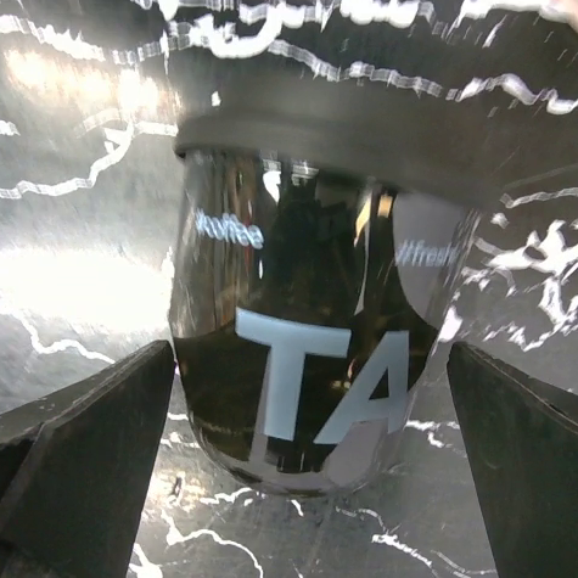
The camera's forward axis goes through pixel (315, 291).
Determine the 3D coordinates of the black cup in the camera frame, defined as x right, y down, z forward, and express them in m.
Answer: (0.000, -0.004, 0.102)
State the position of the round black coffee lid relative to the fingertips of the gripper as x, y, z values in m, with the camera axes being x right, y down, z forward.
Answer: (0.030, -0.079, 0.032)
